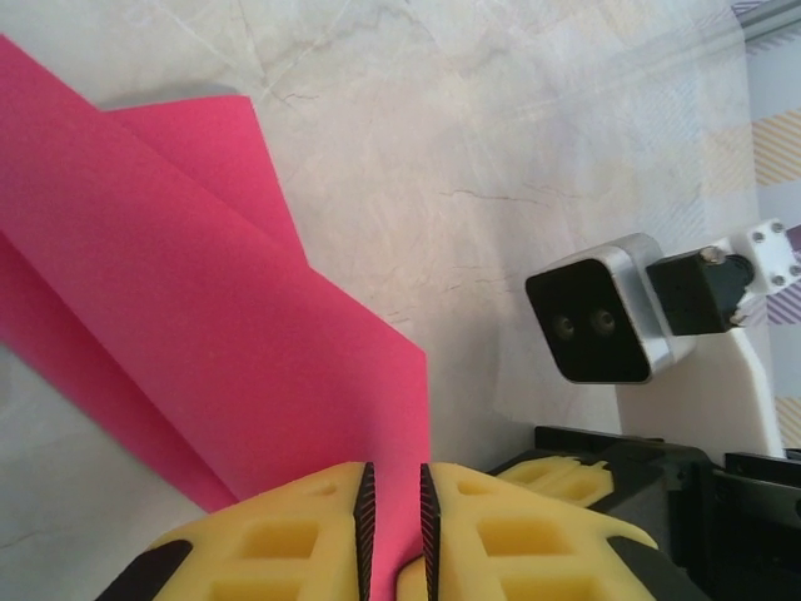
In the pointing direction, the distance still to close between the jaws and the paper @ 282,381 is 18 mm.
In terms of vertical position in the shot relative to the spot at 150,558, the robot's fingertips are further up.
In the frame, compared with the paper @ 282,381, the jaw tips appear lower.
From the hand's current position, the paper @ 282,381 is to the left.
